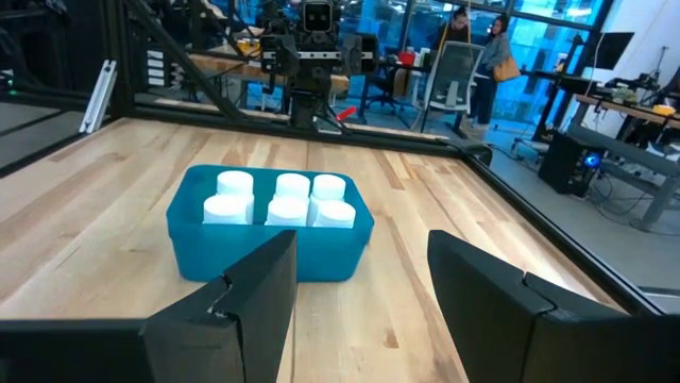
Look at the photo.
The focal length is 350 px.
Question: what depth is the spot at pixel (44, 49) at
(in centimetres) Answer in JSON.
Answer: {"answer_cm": 266.0}

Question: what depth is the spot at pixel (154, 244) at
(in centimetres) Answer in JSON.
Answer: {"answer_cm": 35.2}

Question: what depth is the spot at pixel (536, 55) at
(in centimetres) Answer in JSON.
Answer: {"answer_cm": 435.5}

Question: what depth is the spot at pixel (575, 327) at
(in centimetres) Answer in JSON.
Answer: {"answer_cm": 5.3}

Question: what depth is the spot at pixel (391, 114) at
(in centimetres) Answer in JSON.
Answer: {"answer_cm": 439.4}

